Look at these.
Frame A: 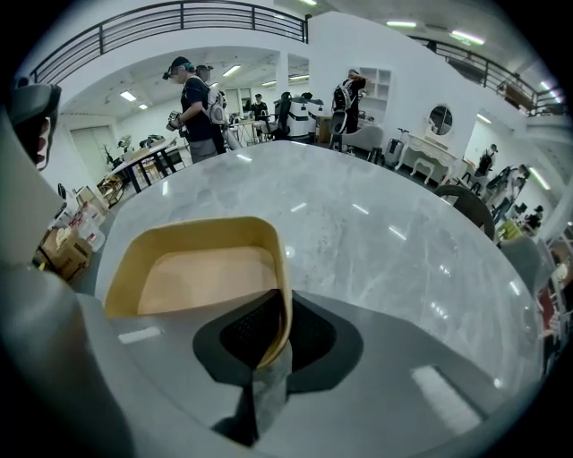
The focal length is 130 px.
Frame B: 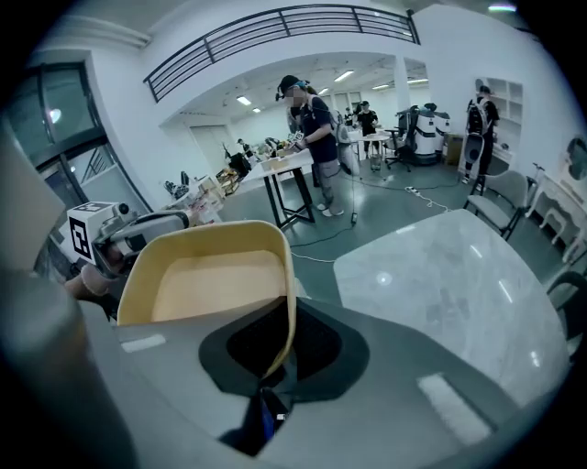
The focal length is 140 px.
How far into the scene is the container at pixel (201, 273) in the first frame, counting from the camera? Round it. Depth: 4 in.
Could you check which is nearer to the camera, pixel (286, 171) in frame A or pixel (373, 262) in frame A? That would be pixel (373, 262) in frame A.
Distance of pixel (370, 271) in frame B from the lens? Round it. 12 in from the camera.
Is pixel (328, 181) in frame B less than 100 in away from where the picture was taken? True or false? true
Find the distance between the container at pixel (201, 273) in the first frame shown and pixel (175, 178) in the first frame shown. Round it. About 13 in.
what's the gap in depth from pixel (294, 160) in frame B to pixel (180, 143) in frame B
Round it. 49 in farther.
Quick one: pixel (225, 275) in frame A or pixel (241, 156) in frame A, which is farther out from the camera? The more distant is pixel (241, 156) in frame A.
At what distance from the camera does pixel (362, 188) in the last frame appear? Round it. The depth is 74 in.
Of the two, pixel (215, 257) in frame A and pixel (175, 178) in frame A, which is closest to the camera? Pixel (215, 257) in frame A, I think.
